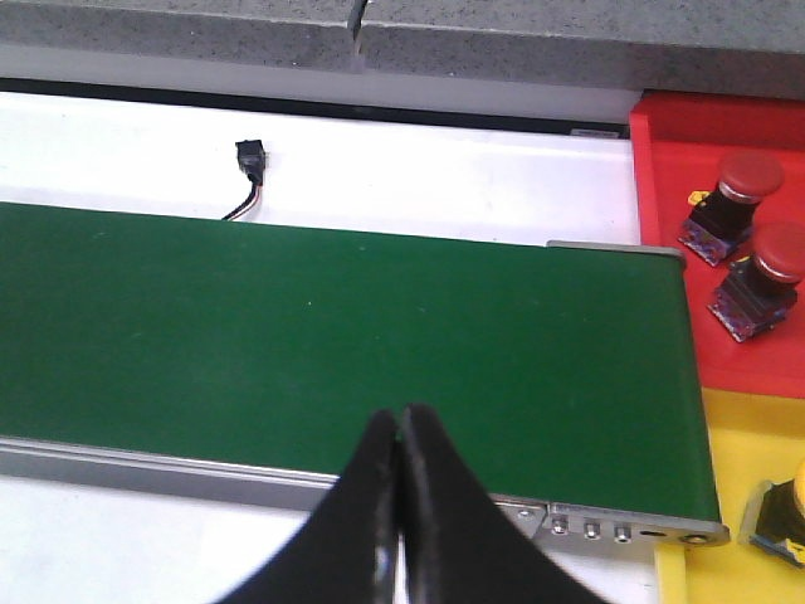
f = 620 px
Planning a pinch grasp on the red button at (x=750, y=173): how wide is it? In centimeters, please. 3.7cm
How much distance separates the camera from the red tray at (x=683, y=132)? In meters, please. 0.500m
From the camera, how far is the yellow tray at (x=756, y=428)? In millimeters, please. 367mm
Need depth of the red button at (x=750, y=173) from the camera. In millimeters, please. 385mm
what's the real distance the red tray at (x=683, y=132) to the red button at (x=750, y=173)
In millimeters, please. 127mm
